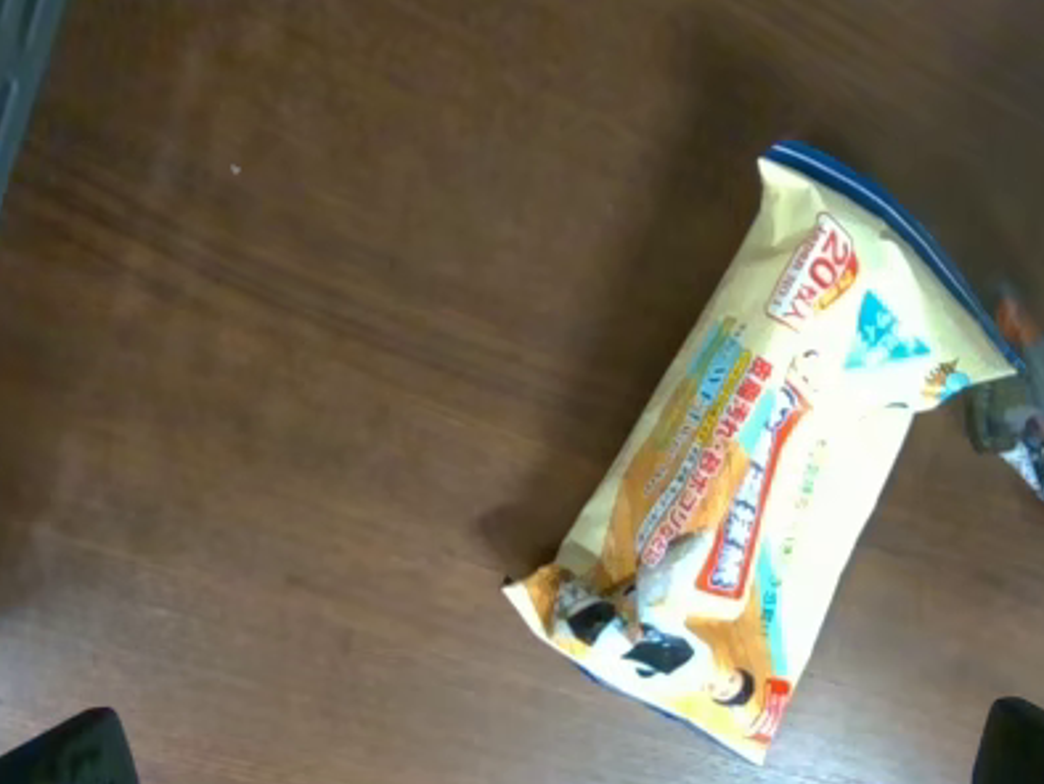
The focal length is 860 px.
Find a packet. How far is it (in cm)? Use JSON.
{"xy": [679, 594], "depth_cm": 29.5}
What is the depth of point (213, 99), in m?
0.299
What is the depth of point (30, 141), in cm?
29.1
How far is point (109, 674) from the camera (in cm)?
32.4
